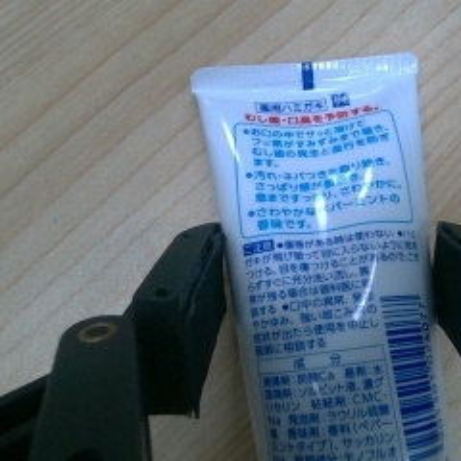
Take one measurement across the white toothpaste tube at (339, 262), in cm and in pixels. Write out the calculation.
Real span ≈ 4.1 cm
Edges: (227, 270), (428, 256)
Apparent span = √((428 − 227)² + (270 − 256)²) = 201 px
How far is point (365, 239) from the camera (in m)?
0.093
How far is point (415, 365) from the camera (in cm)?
8.6
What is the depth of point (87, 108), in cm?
11.7
